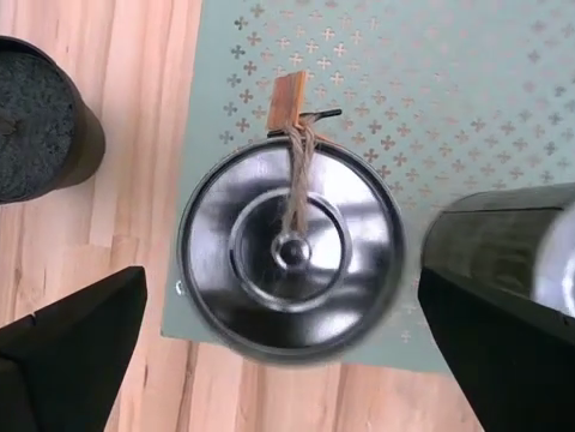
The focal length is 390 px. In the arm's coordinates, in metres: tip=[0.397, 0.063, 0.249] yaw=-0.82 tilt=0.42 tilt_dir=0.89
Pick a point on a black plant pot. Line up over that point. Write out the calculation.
Black plant pot: at (6, 117)
Going straight down, the gripper lands at: (285, 281)
Offset right in the picture ~ -0.198 m
Offset up in the picture ~ 0.104 m
Picture right, in the arm's axes = (cos(yaw), sin(yaw)) = (cos(-0.82), sin(-0.82)) = (0.682, -0.731)
Picture up, in the arm's axes = (-sin(yaw), cos(yaw)) = (0.731, 0.682)
Move = offset right * picture right + offset up * picture up = -0.198 * (0.682, -0.731) + 0.104 * (0.731, 0.682) = (-0.059, 0.216) m
New position = tip + move = (0.397, 0.063) + (-0.059, 0.216) = (0.338, 0.279) m
Length of the move = sqrt((-0.059)**2 + 0.216**2) = 0.224 m
Lined up before moving (within 0.02 m)? 0.224 >= 0.02, so no
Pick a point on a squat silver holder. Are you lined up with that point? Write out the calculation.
Squat silver holder: at (289, 247)
Going straight down, the gripper lands at: (285, 281)
Offset right in the picture ~ 0.001 m
Offset up in the picture ~ 0.010 m
Picture right, in the arm's axes = (cos(yaw), sin(yaw)) = (cos(-0.82), sin(-0.82)) = (0.682, -0.731)
Picture up, in the arm's axes = (-sin(yaw), cos(yaw)) = (0.731, 0.682)
Move = offset right * picture right + offset up * picture up = 0.001 * (0.682, -0.731) + 0.010 * (0.731, 0.682) = (0.008, 0.006) m
New position = tip + move = (0.397, 0.063) + (0.008, 0.006) = (0.405, 0.069) m
Length of the move = sqrt(0.008**2 + 0.006**2) = 0.010 m
Lined up (within 0.02 m)? 0.010 < 0.02, so yes
